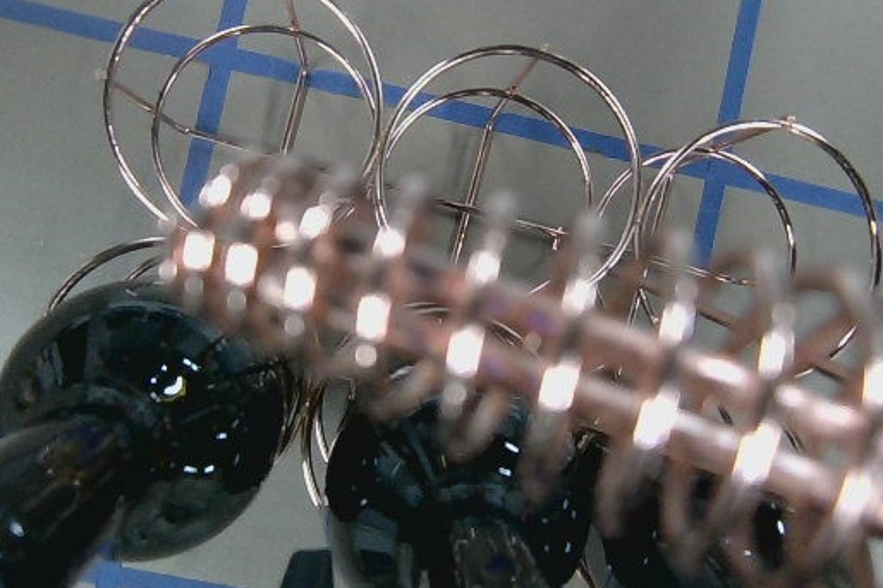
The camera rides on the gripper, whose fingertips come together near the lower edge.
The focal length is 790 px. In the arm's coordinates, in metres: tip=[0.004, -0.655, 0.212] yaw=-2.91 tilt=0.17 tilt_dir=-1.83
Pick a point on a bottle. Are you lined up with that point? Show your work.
Bottle: pixel (140, 422)
Spot straight below the gripper: (491, 585)
Gap right in the image ≈ -0.072 m
Gap up in the image ≈ 0.033 m
Image right, in the arm's axes = (cos(yaw), sin(yaw)) = (cos(-2.91), sin(-2.91)) = (-0.973, -0.230)
Image up, in the arm's axes = (-sin(yaw), cos(yaw)) = (0.230, -0.973)
Move = gap right × image right + gap up × image up = -0.072 × (-0.973, -0.230) + 0.033 × (0.230, -0.973) = (0.078, -0.016) m
New position = tip + move = (0.004, -0.655) + (0.078, -0.016) = (0.082, -0.671) m
Distance to move = √(0.078² + (-0.016)²) = 0.080 m
Lined up (within 0.02 m)? 0.080 ≥ 0.02, so no
